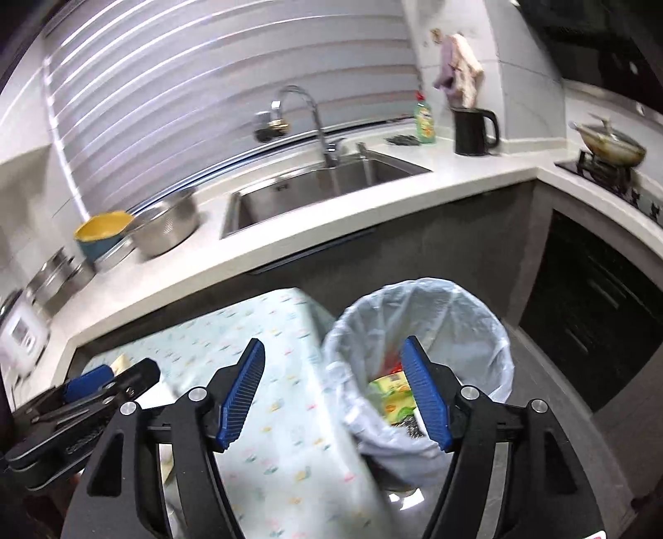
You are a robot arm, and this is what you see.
In this image, the depth of the point at (312, 154) is roughly 93.9 centimetres.
In the depth comparison of the point at (119, 313) and the point at (467, 324), the closer one is the point at (467, 324).
The depth of the point at (289, 213) is 57.7 centimetres.
The point at (126, 168) lies at roughly 73.6 centimetres from the camera.
The point at (289, 213) and the point at (264, 165) are 47.2 centimetres apart.
